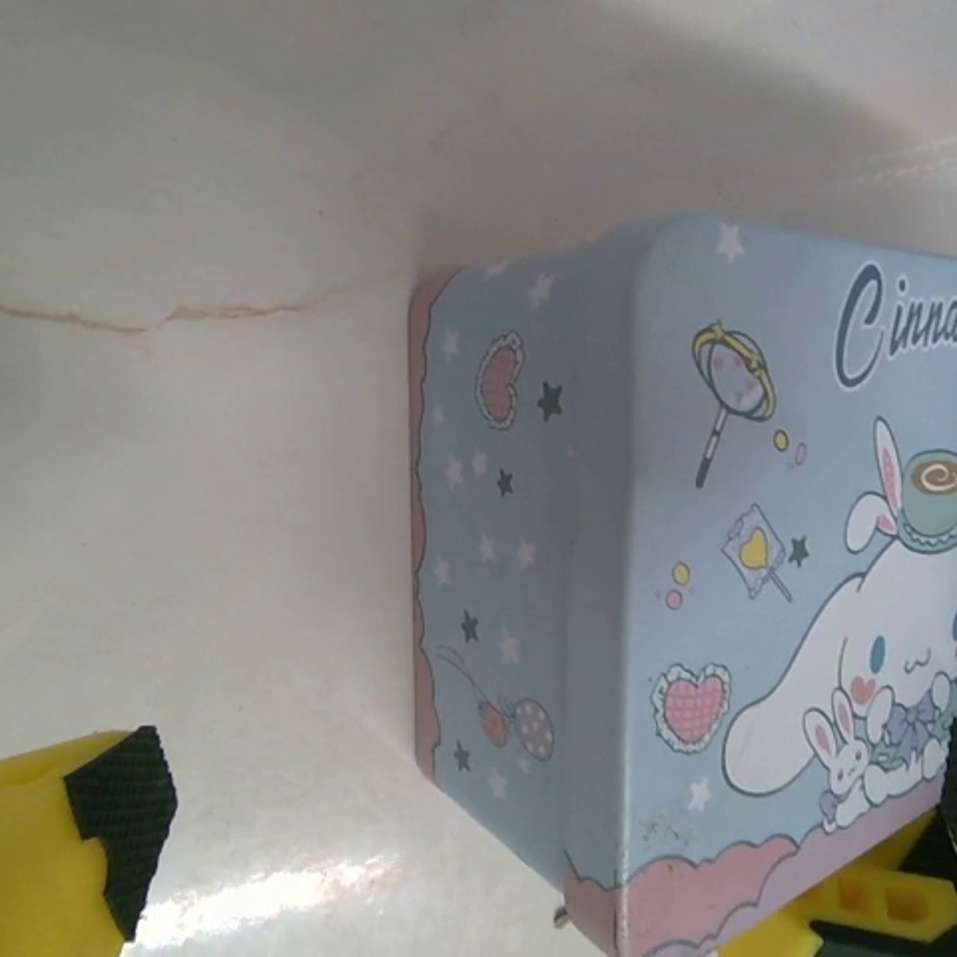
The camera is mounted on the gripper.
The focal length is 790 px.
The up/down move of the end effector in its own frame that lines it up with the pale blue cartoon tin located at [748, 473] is 0.016 metres up.
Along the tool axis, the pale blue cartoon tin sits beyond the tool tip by 0.048 metres.
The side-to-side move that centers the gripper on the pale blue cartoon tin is 0.033 metres right.
